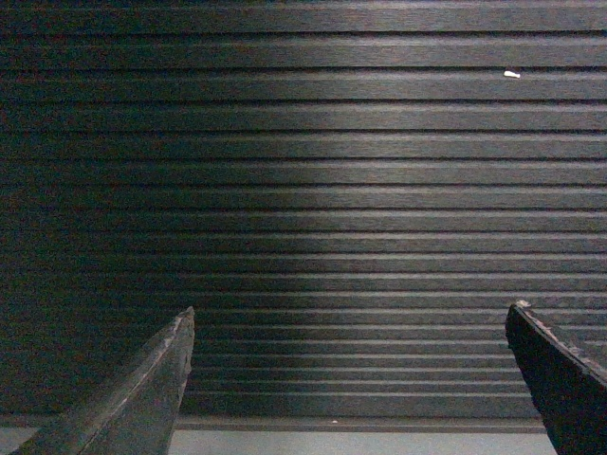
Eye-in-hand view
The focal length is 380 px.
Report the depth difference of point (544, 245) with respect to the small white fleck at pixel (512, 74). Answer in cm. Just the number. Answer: 7.7
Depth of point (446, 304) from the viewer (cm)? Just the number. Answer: 38.4
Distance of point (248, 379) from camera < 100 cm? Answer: yes
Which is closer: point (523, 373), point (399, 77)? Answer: point (523, 373)
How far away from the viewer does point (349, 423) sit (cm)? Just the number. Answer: 47.1
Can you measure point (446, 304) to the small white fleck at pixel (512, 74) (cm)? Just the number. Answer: 21.7
